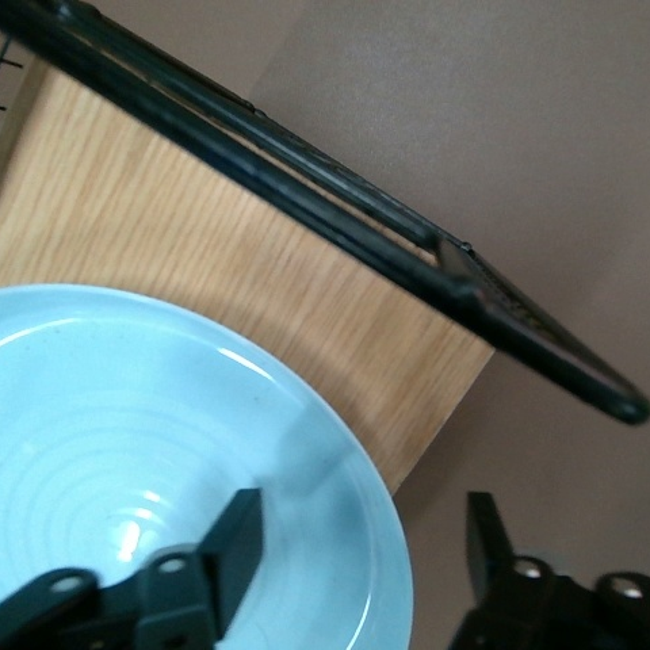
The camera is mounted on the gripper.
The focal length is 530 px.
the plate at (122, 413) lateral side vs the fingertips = left
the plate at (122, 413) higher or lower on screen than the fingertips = higher
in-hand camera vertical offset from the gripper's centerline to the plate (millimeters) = up: 34
